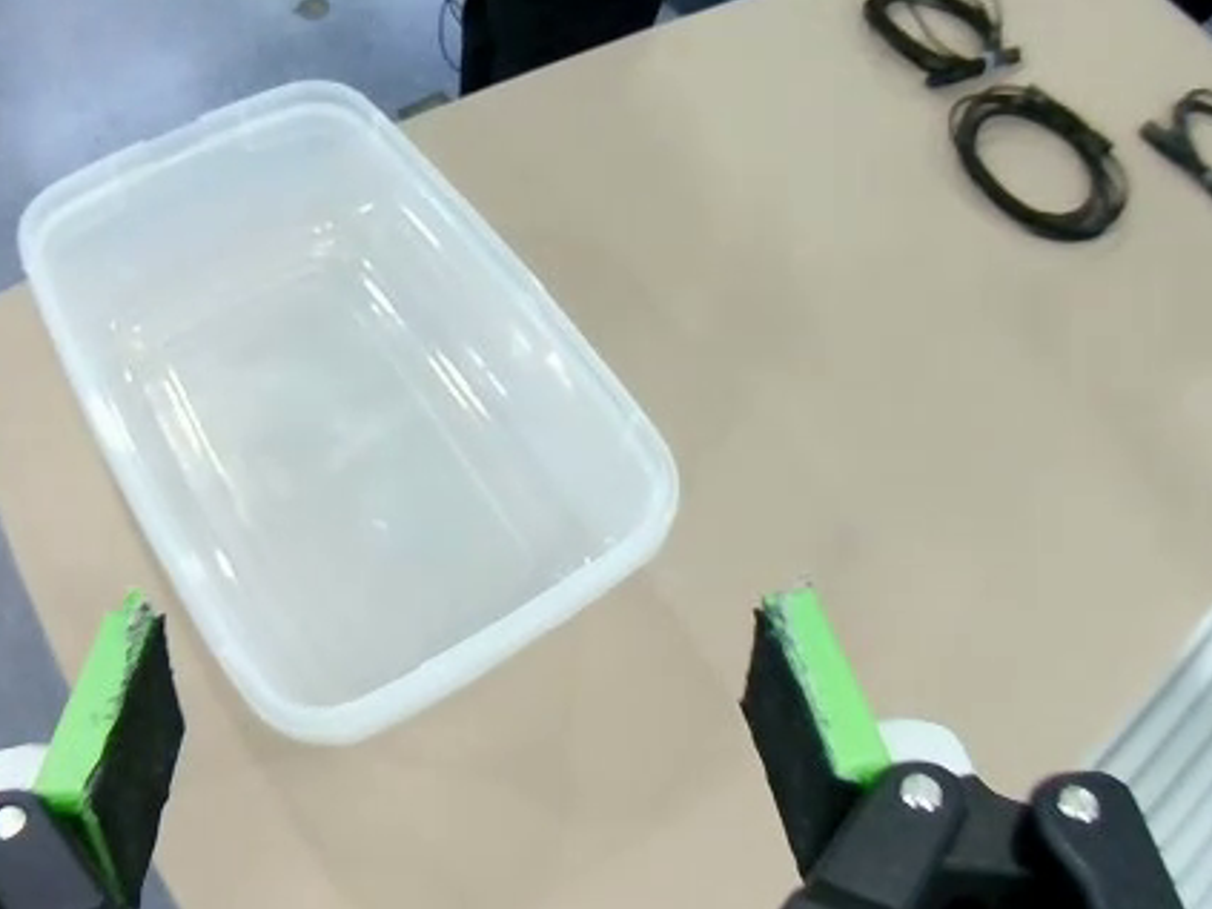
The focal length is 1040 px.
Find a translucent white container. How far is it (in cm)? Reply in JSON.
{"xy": [388, 471], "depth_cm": 56.3}
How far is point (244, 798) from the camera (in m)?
0.465
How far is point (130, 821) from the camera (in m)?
0.111
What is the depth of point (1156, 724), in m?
0.625
